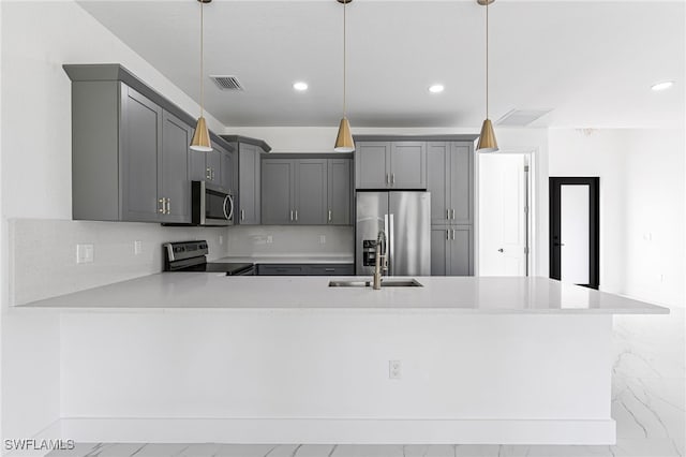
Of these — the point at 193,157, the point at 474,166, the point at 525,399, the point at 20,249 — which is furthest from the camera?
the point at 474,166

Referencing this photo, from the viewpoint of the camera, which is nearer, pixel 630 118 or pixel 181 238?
pixel 181 238

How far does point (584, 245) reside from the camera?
6758 millimetres

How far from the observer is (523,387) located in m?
2.23

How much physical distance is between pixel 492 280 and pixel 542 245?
2946 mm

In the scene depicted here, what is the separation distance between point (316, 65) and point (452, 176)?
2.13 m

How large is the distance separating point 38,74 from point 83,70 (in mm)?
218

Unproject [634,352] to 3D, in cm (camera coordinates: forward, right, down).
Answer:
(371, 273, 116)

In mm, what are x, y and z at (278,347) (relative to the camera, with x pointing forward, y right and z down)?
(2240, -368, 672)

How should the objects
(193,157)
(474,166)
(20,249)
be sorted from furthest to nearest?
(474,166) → (193,157) → (20,249)

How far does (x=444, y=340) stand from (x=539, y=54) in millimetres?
2187

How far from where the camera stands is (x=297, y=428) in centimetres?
222

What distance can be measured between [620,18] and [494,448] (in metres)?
2.64

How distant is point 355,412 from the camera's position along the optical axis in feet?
7.33

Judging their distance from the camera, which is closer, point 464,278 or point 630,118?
point 464,278

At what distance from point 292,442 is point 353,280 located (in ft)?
3.40

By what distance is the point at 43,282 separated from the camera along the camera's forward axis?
2.00 meters

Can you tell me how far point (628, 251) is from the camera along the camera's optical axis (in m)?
6.52

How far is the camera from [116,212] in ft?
7.14

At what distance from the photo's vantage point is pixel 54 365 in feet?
7.06

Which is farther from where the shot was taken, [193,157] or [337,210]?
[337,210]

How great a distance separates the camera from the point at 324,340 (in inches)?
88.3

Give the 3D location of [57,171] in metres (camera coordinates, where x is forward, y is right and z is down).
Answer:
(2.11, -1.53, -0.31)
